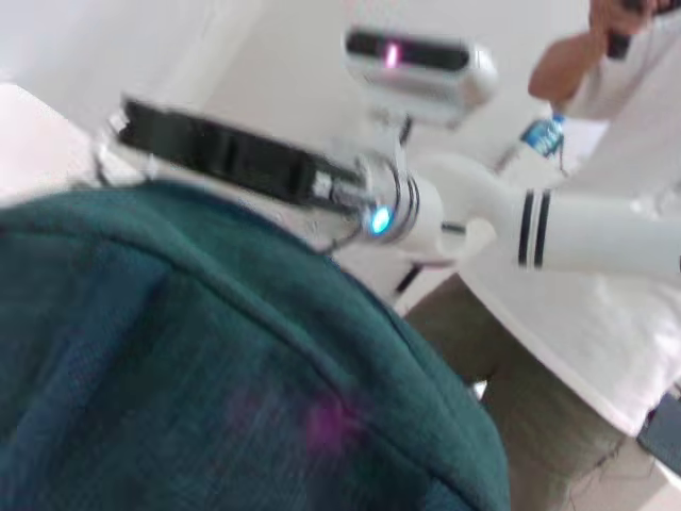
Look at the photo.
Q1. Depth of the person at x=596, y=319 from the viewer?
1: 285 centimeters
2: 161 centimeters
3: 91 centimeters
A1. 3

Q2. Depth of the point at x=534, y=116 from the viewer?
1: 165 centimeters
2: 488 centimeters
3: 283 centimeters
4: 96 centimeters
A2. 1

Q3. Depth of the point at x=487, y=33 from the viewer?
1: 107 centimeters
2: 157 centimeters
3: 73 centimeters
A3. 2

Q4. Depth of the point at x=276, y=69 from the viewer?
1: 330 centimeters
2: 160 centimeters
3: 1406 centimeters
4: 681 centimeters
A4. 2

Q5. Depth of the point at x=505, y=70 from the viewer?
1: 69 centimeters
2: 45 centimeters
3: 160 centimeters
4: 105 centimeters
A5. 3

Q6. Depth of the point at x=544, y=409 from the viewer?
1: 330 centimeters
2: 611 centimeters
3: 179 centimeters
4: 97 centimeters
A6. 4

